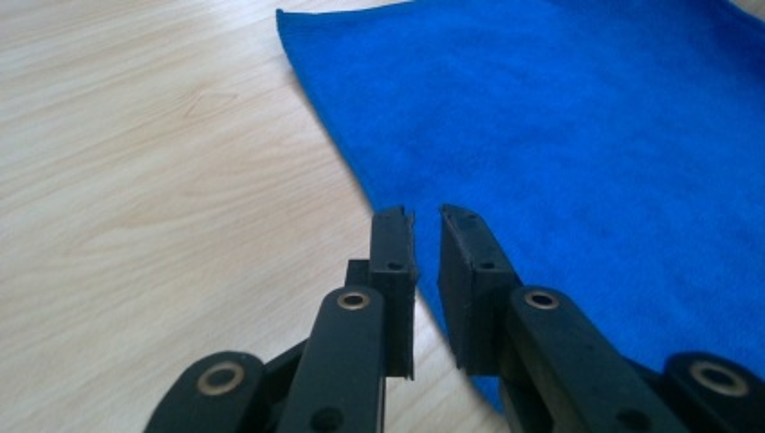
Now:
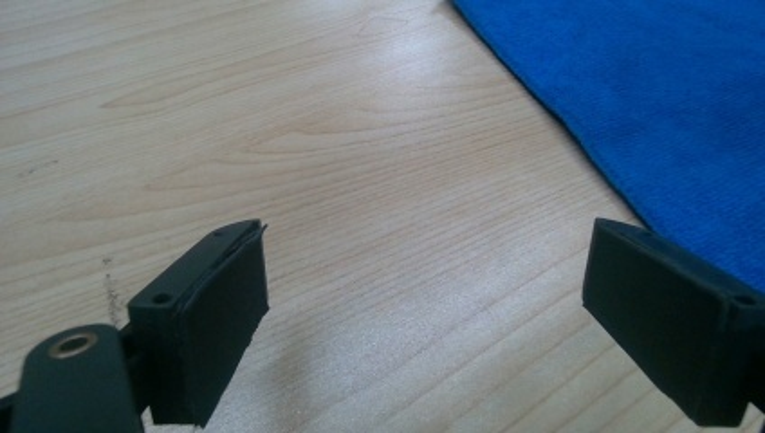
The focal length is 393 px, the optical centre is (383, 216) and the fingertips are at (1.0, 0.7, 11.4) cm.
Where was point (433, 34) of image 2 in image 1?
[259, 106]
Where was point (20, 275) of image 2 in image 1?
out of view
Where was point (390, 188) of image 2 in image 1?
[207, 271]
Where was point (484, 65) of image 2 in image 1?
[305, 133]
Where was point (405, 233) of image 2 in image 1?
[218, 314]
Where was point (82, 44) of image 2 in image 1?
out of view
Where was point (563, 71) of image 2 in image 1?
[372, 131]
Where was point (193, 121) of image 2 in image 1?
[10, 230]
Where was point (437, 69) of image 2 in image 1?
[260, 142]
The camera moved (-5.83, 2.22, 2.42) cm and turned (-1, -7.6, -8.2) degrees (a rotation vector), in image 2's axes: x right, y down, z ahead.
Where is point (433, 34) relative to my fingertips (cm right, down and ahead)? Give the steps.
Same point in image 1: (259, 106)
Lens distortion: small
Corrected for the turn = (259, 106) rotated by (1, 7.6, 8.2) degrees = (330, 89)
Shift in x = 330 - 433 = -103 px
Pixels from centre = 330 - 383 = -53 px
Depth = (focal length * move right - pixels from centre * move ahead) / shift = (393 * (-5.83) - (-53) * 2.42) / (-103) = (-2291.19 - (-128.26)) / (-103) = -2162.93 / (-103) = 21.0 cm
Right of the camera = (x - centre x) * depth / focal length = (433 - 383) * 21.0 / 393 = 2.7 cm
Down from the camera = (y - centre y) * depth / focal length = (34 - 216) * 21.0 / 393 = -9.7 cm
From the fingertips = (right, down, depth) - fingertips = (2.7, -9.7, 21.0) - (1.0, 0.7, 11.4) = (1.7, -10.4, 9.6) cm
If I closed now, would that point be between the fingertips? no
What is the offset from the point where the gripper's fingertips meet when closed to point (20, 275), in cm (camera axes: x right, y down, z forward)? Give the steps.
Same point in image 1: out of view, so can't triangulate
Depth by eye ≈ 13.0 cm
Right of the camera = (x - centre x) * depth / focal length = (20 - 383) * 13.0 / 393 = -12.0 cm
Down from the camera = (y - centre y) * depth / focal length = (275 - 216) * 13.0 / 393 = 2.0 cm
From the fingertips = (right, down, depth) - fingertips = (-12.0, 2.0, 13.0) - (1.0, 0.7, 11.4) = (-13.0, 1.3, 1.6) cm
If I closed now, would that point be between the fingertips? no
